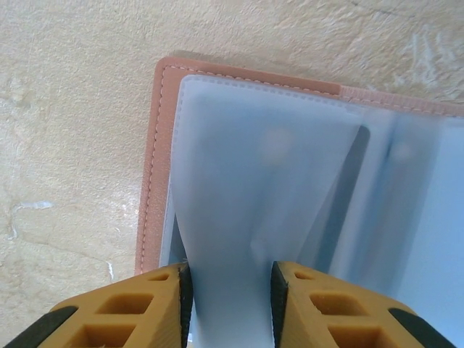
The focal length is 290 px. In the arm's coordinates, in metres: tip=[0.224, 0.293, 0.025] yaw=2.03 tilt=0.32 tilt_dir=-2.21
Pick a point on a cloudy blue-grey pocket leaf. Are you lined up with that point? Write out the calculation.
Cloudy blue-grey pocket leaf: pixel (232, 217)
Where the gripper would land: (233, 271)
Offset right in the picture ≈ -0.001 m
Offset up in the picture ≈ 0.018 m
Picture right, in the arm's axes = (cos(yaw), sin(yaw)) = (cos(2.03), sin(2.03)) = (-0.443, 0.896)
Picture up, in the arm's axes = (-sin(yaw), cos(yaw)) = (-0.896, -0.443)
Move = offset right × picture right + offset up × picture up = -0.001 × (-0.443, 0.896) + 0.018 × (-0.896, -0.443) = (-0.016, -0.009) m
New position = tip + move = (0.224, 0.293) + (-0.016, -0.009) = (0.208, 0.284) m
Distance to move = √((-0.016)² + (-0.009)²) = 0.018 m
Lined up (within 0.02 m)? 0.018 < 0.02, so yes
